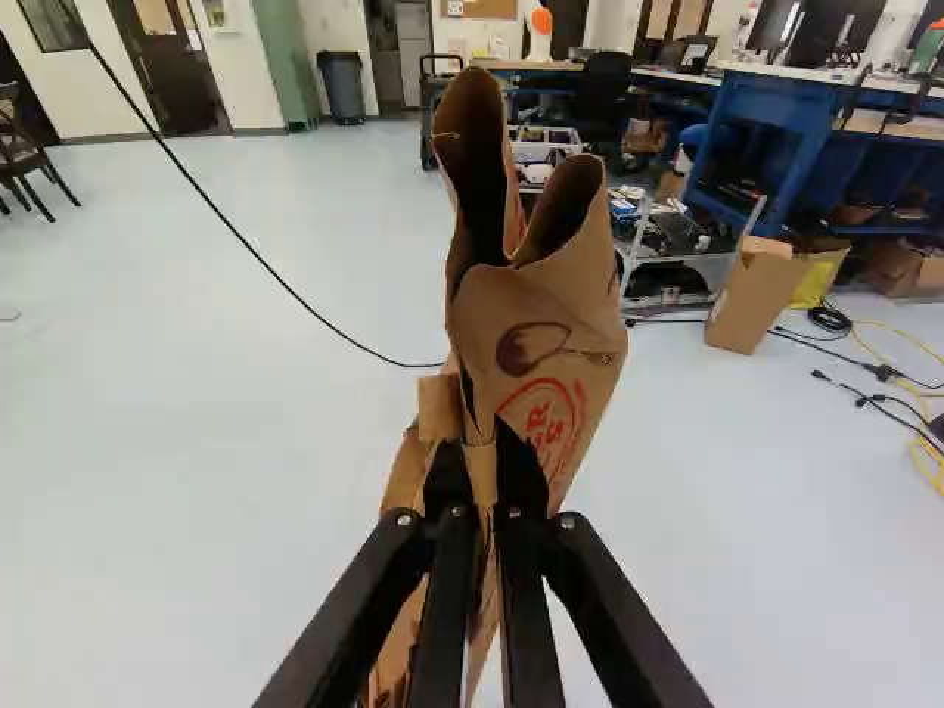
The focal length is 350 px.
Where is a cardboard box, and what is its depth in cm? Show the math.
Location: (764, 273)
Edges: (725, 284), (782, 309)
Apparent size = sqrt((782 - 725)**2 + (309 - 284)**2) = 62 px
Actual size ~ 25.3 cm
Depth = focal length * actual size / apparent size = 350 * 25.3 / 62 = 142.8 cm
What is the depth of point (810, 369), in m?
1.553
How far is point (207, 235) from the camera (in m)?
2.496
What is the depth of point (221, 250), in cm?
230.3
